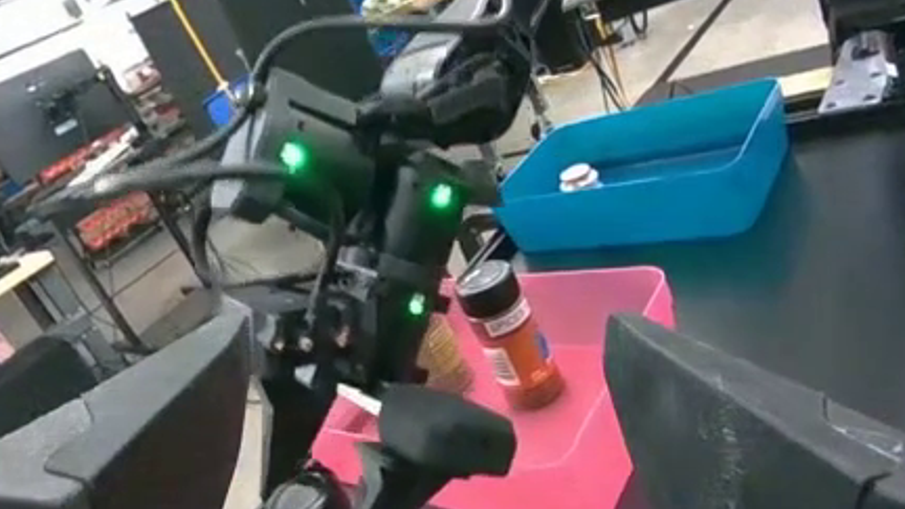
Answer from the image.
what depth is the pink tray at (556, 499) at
It's 36.8 cm away.
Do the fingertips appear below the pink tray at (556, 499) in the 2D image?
No.
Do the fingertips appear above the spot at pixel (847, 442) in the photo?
Yes.
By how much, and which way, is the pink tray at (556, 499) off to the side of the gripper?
Best guess: 9.1 cm right.
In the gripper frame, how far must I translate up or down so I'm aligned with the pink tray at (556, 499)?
Jog 21.2 cm down.
